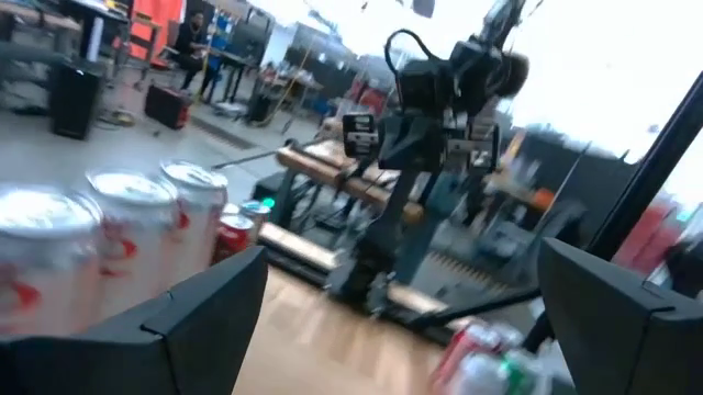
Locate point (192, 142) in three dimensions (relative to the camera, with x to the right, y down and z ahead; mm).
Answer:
(-1855, -675, 4091)

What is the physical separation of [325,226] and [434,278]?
3.735 feet

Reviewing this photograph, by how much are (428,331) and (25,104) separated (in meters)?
3.93

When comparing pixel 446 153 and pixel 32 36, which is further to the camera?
pixel 32 36

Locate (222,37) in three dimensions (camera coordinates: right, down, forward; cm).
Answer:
(-191.1, -237.2, 515.2)

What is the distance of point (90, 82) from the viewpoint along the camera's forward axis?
290.1cm

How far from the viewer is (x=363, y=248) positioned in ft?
2.29

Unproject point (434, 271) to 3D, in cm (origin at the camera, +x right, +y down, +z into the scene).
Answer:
(76.8, 67.6, 338.3)

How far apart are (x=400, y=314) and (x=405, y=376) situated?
15.1 centimetres

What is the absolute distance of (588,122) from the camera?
393.4 cm

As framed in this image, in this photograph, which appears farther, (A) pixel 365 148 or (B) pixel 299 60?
(B) pixel 299 60

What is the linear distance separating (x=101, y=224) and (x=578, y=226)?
11.119 ft

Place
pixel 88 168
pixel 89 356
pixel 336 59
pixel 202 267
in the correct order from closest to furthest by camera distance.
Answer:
1. pixel 89 356
2. pixel 202 267
3. pixel 88 168
4. pixel 336 59

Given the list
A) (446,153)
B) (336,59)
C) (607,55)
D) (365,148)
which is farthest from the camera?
(336,59)

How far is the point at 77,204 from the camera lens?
0.668 ft

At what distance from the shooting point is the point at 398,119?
408 mm

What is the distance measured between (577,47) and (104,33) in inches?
200.84

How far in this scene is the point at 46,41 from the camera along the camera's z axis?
3.20 metres

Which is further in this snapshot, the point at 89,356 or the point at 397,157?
the point at 397,157

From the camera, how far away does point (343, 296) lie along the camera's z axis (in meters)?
0.73

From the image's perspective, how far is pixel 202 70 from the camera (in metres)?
5.16

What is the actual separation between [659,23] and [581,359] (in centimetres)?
466.1

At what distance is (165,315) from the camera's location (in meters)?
0.07
